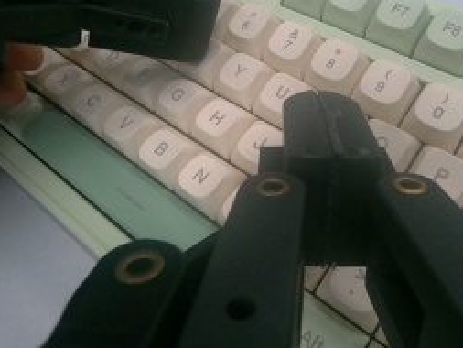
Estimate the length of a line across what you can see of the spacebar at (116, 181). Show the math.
Physical size ≈ 1.7 cm
Opposite edges: (97, 207), (130, 164)
Size in pixels = √((130 - 97)² + (207 - 164)²) = 54 px
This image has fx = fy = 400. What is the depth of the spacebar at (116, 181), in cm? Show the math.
Distance from the camera = focal length · physical size / size in pixels = 400 · 1.7 / 54 = 12.6 cm
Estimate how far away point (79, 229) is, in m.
0.132
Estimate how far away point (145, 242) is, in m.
0.062
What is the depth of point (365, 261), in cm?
8.2
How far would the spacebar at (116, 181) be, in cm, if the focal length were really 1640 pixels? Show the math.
Distance from the camera = focal length · physical size / size in pixels = 1640 · 1.7 / 54 = 51.6 cm
